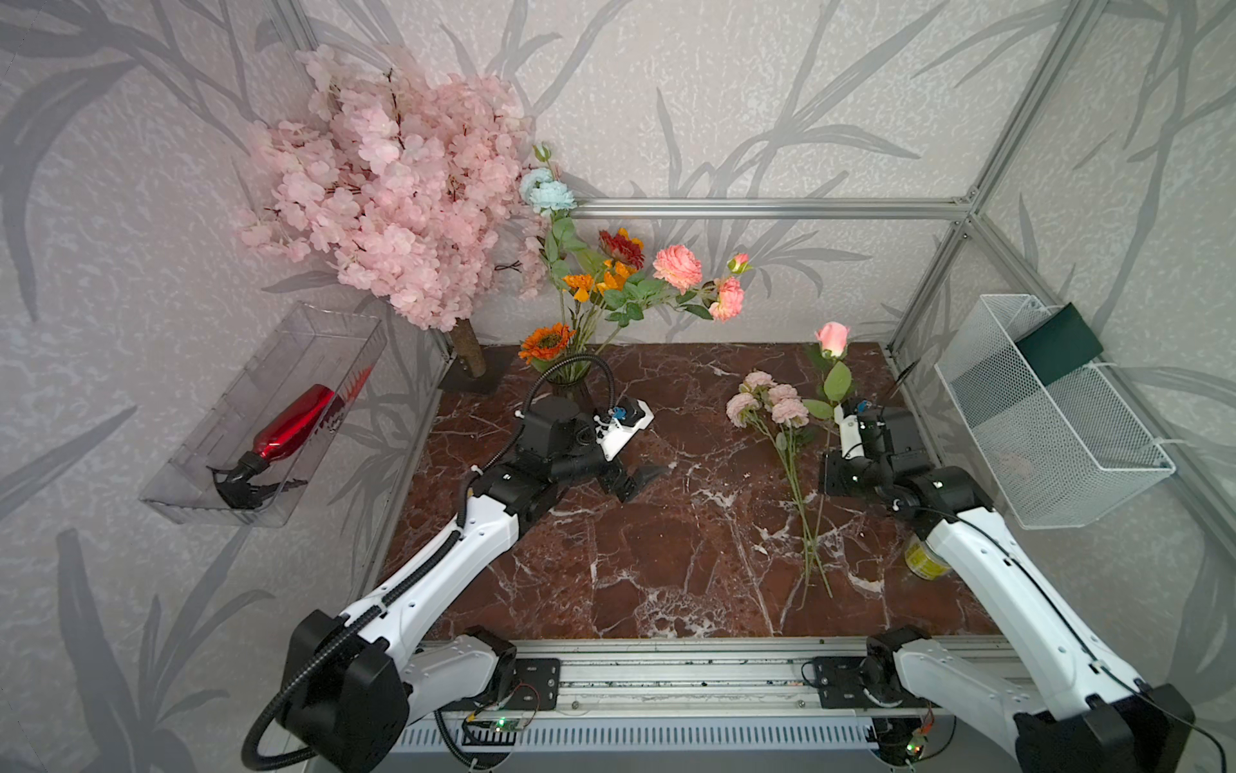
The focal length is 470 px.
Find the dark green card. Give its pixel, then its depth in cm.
(1063, 343), 73.3 cm
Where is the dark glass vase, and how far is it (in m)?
(563, 398), 0.637 m
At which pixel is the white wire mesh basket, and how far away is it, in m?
(1076, 455), 0.613 m
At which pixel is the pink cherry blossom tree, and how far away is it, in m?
(439, 225), 0.807 m
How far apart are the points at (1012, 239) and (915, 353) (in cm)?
38.0
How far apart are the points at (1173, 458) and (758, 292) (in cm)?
75.9
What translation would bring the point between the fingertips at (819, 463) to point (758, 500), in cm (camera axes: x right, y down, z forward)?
-6.8, 10.1, 15.7
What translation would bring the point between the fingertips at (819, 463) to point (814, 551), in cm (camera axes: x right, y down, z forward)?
2.0, 17.8, 8.6
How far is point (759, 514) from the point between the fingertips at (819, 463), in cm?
19.9
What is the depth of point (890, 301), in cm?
118.3
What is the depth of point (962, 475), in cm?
53.7
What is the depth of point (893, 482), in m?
0.568
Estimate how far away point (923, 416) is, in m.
1.151
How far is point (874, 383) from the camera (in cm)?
115.9
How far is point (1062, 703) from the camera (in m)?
0.403
